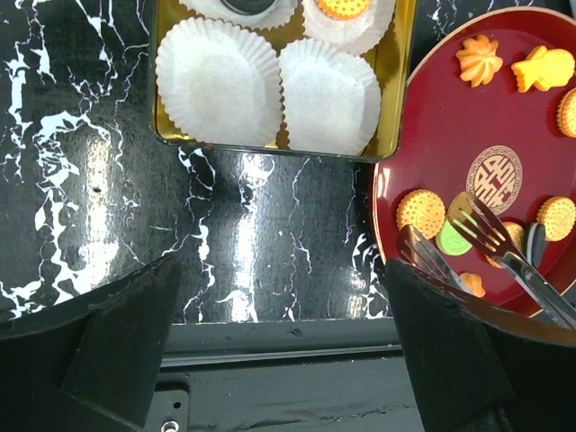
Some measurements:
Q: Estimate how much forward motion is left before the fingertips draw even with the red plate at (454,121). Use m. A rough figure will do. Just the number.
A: 0.20
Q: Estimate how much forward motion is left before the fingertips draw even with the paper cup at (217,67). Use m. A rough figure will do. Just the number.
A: 0.16
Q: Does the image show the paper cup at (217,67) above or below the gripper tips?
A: Above
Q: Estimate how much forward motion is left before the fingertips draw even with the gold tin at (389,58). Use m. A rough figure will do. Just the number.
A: 0.19
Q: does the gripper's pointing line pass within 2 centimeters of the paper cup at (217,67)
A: No
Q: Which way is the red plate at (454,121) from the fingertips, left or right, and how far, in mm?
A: right 155
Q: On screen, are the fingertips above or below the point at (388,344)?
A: Above
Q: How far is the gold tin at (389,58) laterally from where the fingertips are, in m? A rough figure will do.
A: right 0.08
